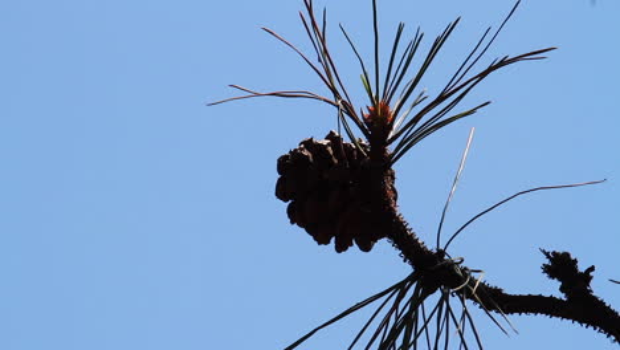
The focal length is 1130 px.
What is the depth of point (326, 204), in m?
0.600
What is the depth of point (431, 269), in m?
0.591
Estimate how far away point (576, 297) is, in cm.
55.2
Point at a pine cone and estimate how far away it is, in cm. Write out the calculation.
Location: (330, 191)
Endpoints: (300, 143), (367, 251)
Size in the image = √((367 − 300)² + (251 − 143)²) = 127 px
Actual size ≈ 6.8 cm
Depth = focal length × actual size ÷ size in the image = 1130 × 6.8 ÷ 127 = 60.5 cm
